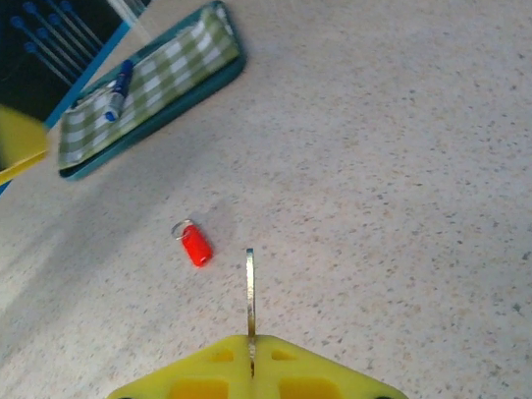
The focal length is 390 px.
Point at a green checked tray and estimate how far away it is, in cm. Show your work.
Location: (194, 59)
Opposite edges: (59, 149), (235, 31)
Size in the image = sqrt((235 - 59)**2 + (149 - 31)**2) = 212 px
Physical size ~ 30.6 cm
Depth = focal length * physical size / size in the image = 390 * 30.6 / 212 = 56.3 cm
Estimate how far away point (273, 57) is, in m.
0.452
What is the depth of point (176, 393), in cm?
6.9
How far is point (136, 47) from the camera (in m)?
0.681
